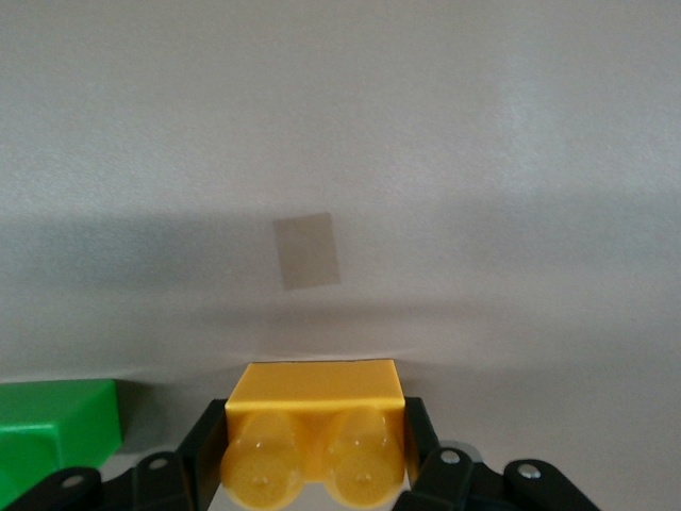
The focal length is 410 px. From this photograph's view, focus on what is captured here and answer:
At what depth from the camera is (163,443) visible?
7.06 inches

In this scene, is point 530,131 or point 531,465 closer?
point 531,465

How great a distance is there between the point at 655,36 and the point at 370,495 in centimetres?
20.1

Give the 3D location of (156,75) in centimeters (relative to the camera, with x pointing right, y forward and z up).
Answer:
(-7.3, 16.0, 7.3)

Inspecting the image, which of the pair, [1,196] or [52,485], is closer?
[52,485]

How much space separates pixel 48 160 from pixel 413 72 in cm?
15.0

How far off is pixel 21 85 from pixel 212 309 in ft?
0.374

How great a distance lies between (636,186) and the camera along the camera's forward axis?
0.169m

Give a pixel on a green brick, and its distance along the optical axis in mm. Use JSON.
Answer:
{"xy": [53, 430], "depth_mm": 141}

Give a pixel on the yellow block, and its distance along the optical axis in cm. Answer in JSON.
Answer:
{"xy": [315, 430], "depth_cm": 14.1}

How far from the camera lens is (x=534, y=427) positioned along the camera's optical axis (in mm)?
181

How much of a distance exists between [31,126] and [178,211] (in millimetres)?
66

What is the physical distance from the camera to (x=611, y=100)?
0.540ft

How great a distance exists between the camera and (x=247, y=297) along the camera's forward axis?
172 millimetres

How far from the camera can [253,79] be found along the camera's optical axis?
0.161m

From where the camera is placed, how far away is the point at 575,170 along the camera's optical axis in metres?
0.168

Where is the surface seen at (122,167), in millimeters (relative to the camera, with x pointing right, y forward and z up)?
(-89, 165, 37)

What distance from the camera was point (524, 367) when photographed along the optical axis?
0.178m
